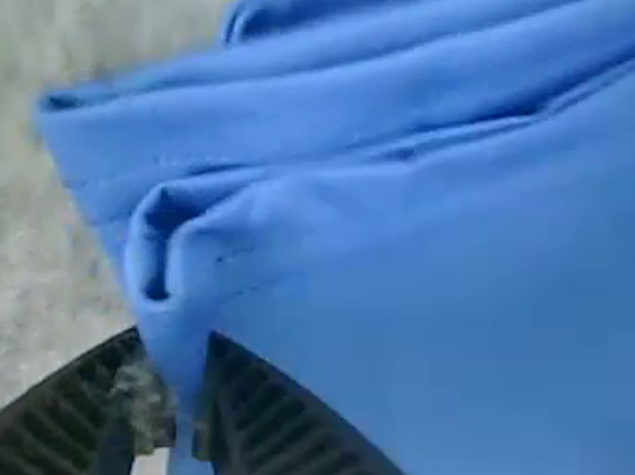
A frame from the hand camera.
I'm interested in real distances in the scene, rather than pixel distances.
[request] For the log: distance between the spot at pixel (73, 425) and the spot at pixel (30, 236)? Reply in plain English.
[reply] They're about 5 centimetres apart.
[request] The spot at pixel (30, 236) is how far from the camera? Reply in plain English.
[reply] Roughly 15 centimetres.
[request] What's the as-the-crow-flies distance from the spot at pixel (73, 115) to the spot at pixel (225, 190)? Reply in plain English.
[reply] ~3 centimetres
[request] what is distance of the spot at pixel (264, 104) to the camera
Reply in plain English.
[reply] Around 13 centimetres.
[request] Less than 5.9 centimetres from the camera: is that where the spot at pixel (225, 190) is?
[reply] nope
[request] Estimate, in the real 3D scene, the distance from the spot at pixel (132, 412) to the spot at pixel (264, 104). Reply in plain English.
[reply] About 5 centimetres apart.
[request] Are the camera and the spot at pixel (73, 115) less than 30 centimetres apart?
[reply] yep
